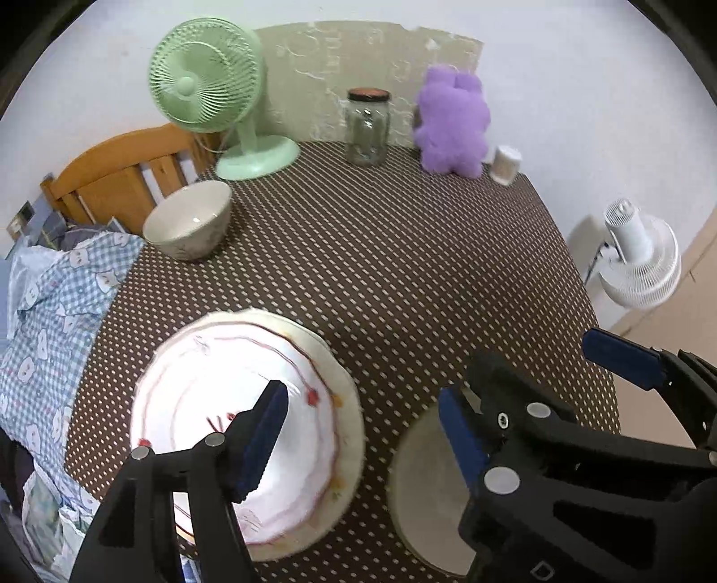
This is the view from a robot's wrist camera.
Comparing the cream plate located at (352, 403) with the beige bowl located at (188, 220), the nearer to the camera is the cream plate.
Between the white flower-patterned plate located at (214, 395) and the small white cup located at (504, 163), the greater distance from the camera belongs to the small white cup.
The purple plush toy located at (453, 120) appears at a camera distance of 36.8 centimetres.
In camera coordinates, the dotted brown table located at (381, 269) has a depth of 31.4 centimetres.
